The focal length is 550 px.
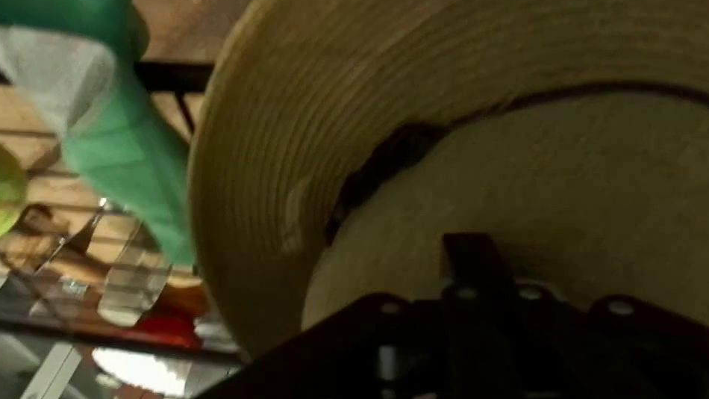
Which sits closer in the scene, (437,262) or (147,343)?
(437,262)

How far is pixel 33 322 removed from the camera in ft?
1.708

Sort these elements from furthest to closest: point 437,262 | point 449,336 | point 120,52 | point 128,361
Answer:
point 128,361, point 120,52, point 437,262, point 449,336

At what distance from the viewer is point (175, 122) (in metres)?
0.277

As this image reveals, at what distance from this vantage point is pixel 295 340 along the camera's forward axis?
0.108 metres

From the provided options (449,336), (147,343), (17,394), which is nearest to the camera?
(449,336)

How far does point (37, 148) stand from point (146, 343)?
22.7 cm

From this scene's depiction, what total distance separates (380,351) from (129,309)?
1.626 ft

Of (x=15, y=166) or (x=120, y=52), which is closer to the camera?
(x=120, y=52)

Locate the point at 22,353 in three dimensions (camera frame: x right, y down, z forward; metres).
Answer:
(-1.377, 0.641, 2.280)

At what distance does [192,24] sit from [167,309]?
0.427 m

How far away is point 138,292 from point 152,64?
0.356 m

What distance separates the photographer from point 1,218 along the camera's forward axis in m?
0.303

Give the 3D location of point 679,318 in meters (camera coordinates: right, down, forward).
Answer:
(0.069, 0.025, 0.115)

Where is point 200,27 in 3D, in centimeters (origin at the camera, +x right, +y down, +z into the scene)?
(-11.2, -12.5, 40.2)

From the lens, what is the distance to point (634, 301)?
12.0 centimetres

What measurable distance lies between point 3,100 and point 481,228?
512 millimetres

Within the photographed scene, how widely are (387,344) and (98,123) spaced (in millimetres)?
167

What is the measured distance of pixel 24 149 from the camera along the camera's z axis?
552mm

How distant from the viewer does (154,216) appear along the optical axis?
0.264m

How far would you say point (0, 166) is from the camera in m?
0.298

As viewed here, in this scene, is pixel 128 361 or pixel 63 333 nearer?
pixel 63 333

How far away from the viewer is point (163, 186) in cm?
25.1
